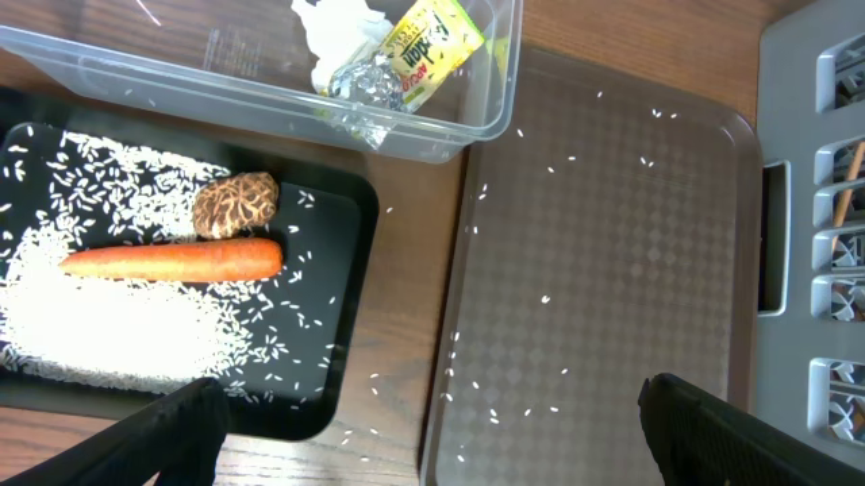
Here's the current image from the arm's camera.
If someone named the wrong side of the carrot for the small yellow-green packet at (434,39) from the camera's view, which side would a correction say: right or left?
Right.

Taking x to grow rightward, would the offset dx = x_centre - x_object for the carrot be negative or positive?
Positive.

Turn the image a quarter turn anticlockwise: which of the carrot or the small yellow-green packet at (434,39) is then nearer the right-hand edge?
The carrot.

